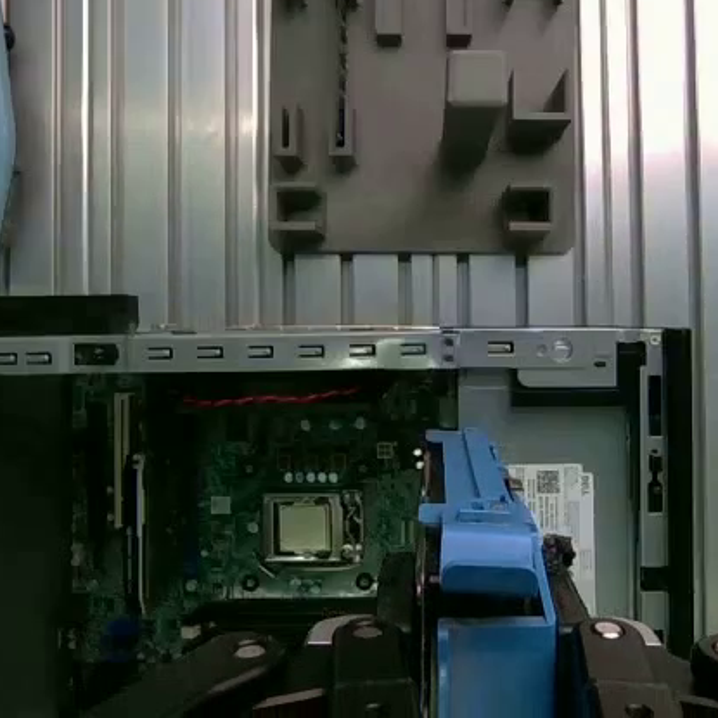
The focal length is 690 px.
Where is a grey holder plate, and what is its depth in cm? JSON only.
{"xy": [426, 142], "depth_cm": 46.1}
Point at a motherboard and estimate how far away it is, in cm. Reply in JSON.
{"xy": [243, 497], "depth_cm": 45.0}
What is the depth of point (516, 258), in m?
0.468
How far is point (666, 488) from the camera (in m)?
0.300
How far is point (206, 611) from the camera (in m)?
0.446
